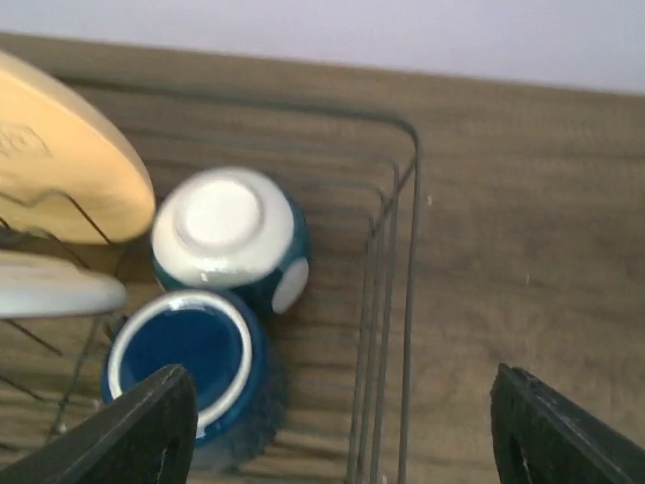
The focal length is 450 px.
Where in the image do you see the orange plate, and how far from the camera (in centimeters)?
(48, 150), 30.1 centimeters

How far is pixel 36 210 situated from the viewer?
343 mm

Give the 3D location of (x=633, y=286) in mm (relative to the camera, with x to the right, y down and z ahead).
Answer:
(255, 36, 360)

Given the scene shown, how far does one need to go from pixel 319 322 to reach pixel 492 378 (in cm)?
13.3

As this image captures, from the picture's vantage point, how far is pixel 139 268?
365mm

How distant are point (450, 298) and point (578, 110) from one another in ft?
0.861

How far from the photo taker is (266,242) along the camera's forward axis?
0.951ft

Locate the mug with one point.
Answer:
(189,360)

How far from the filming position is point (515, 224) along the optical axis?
387mm

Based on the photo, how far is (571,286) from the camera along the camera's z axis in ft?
1.180

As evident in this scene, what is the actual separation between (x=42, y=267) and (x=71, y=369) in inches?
4.89

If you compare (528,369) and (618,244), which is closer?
(528,369)

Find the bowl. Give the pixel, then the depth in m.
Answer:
(226, 229), 0.290 m

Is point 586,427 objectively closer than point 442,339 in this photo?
Yes

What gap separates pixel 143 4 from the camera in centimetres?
44.8

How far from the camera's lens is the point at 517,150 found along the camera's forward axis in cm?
42.8

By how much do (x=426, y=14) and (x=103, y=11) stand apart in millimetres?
327

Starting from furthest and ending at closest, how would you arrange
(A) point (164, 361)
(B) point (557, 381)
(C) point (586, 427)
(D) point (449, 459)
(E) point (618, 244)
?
(E) point (618, 244)
(B) point (557, 381)
(D) point (449, 459)
(A) point (164, 361)
(C) point (586, 427)

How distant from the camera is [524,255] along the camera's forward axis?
1.224 feet

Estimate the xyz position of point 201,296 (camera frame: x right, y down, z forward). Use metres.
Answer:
(-0.063, 0.028, 0.240)
